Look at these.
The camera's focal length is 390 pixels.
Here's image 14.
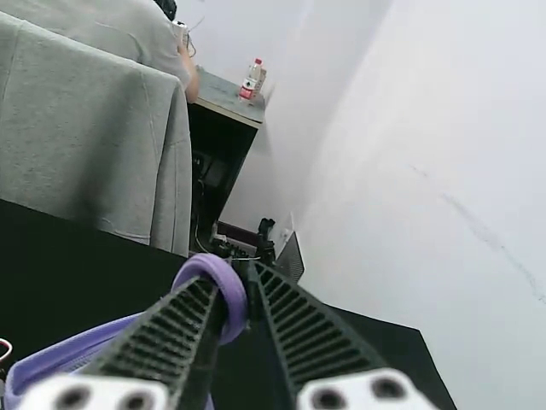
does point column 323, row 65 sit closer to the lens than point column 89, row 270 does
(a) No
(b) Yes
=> a
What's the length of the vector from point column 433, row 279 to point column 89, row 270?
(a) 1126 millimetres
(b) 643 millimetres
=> b
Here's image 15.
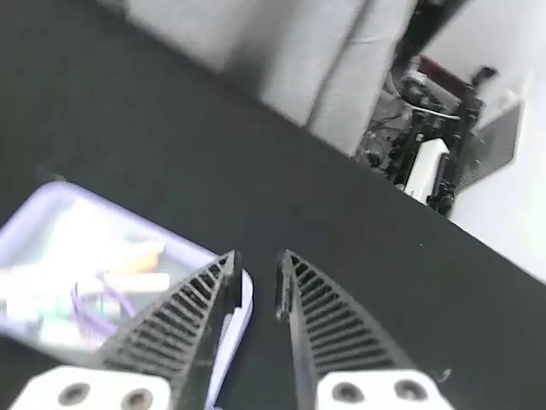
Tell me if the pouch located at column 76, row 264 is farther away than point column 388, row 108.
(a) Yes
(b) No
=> b
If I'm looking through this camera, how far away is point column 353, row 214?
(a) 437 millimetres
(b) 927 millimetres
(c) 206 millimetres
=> a
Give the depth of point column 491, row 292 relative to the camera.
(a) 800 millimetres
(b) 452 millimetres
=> b
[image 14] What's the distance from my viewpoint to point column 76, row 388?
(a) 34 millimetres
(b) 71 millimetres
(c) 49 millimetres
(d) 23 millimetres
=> b
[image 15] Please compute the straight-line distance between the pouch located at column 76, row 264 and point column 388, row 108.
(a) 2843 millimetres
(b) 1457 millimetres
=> b
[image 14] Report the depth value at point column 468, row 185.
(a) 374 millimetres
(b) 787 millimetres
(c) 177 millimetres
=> b
